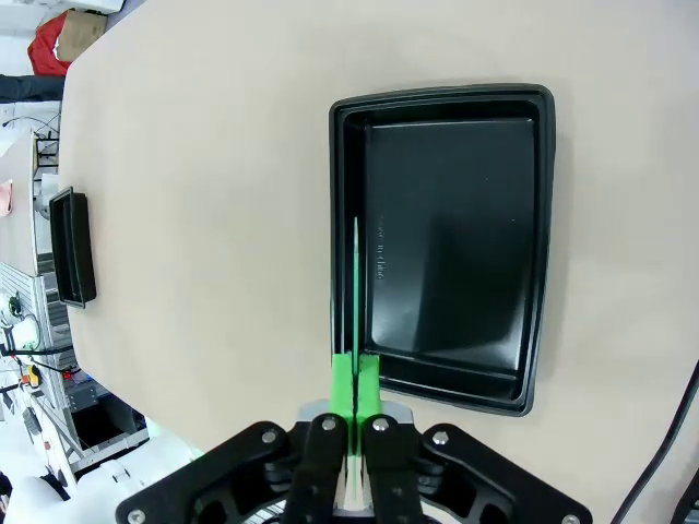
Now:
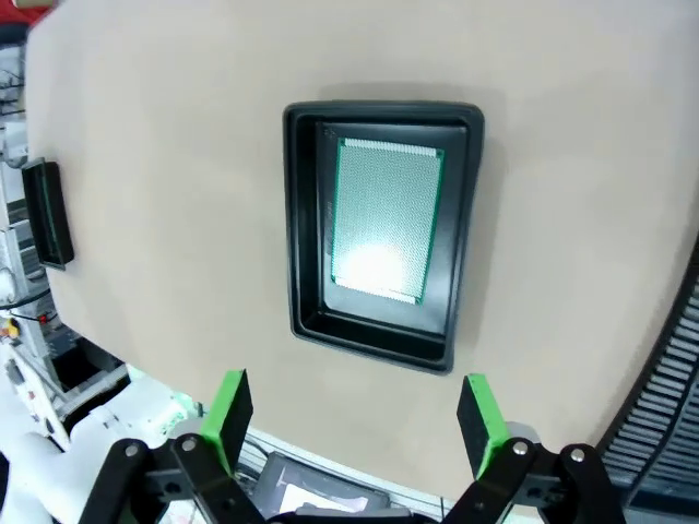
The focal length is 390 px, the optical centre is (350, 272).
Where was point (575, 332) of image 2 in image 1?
[666, 351]
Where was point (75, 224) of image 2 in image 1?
[99, 260]
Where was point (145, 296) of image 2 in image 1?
[166, 338]
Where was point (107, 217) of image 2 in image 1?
[132, 251]
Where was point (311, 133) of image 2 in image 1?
[360, 138]
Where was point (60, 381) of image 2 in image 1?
[79, 437]
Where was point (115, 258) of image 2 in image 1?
[137, 295]
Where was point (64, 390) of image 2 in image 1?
[83, 447]
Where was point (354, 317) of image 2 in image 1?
[407, 354]
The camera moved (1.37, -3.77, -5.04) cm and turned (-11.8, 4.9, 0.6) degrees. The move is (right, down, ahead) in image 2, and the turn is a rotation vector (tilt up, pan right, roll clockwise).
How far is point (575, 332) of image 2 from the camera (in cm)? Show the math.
Same point in image 1: (666, 351)
Lens distortion: too large to triangulate
Estimated depth ≈ 25.6 cm
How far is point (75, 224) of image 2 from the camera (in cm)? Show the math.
Same point in image 1: (99, 260)
Lens distortion: too large to triangulate
Estimated depth ≈ 50.2 cm
